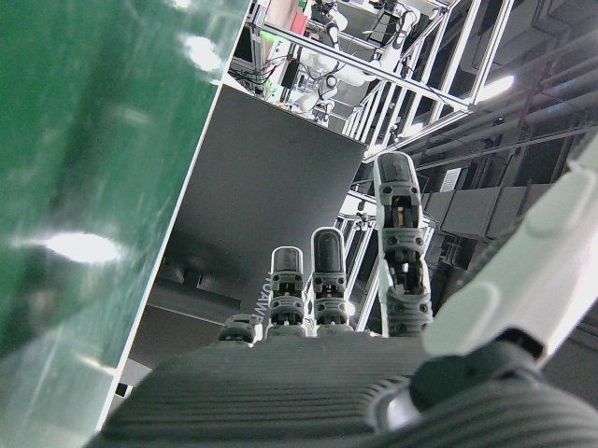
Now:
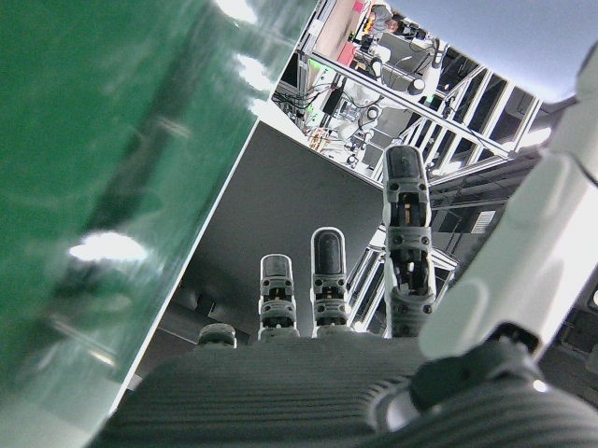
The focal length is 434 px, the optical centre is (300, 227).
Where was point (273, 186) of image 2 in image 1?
[246, 149]
